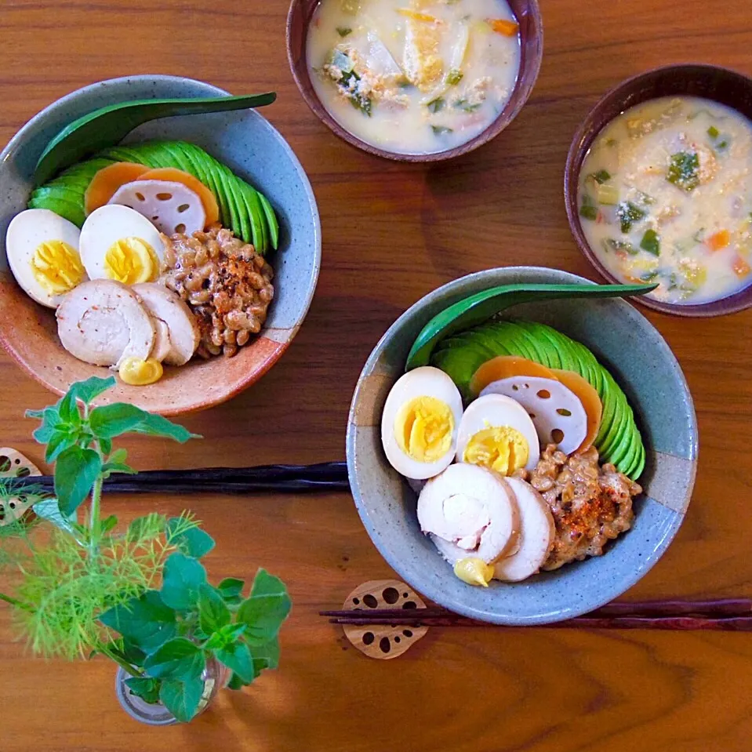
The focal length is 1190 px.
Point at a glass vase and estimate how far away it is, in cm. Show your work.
Pixel: (159, 710)
Opposite edges: (121, 706), (227, 683)
Apparent size = sqrt((227 - 121)^2 + (706 - 683)^2) = 108 px
True size: about 5.6 cm
Depth = focal length * true size / apparent size = 1190 * 5.6 / 108 = 61.7 cm
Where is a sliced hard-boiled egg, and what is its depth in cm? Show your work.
Pixel: (421, 423)
Opposite edges: (413, 477), (430, 366)
Apparent size = sqrt((430 - 413)^2 + (477 - 366)^2) = 112 px
True size: about 5.6 cm
Depth = focal length * true size / apparent size = 1190 * 5.6 / 112 = 59.5 cm
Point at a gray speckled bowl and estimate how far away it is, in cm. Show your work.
Pixel: (652, 417)
Opposite edges: (369, 530), (686, 389)
Apparent size = sqrt((686 - 369)^2 + (530 - 389)^2) = 347 px
True size: about 17.1 cm
Depth = focal length * true size / apparent size = 1190 * 17.1 / 347 = 58.6 cm
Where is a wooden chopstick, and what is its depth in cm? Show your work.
Pixel: (218, 481)
Opposite edges: (13, 485), (345, 476)
Apparent size = sqrt((345 - 13)^2 + (485 - 476)^2) = 332 px
True size: about 17.8 cm
Depth = focal length * true size / apparent size = 1190 * 17.8 / 332 = 63.8 cm
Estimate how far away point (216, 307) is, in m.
0.609
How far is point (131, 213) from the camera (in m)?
0.617
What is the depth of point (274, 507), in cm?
64.1
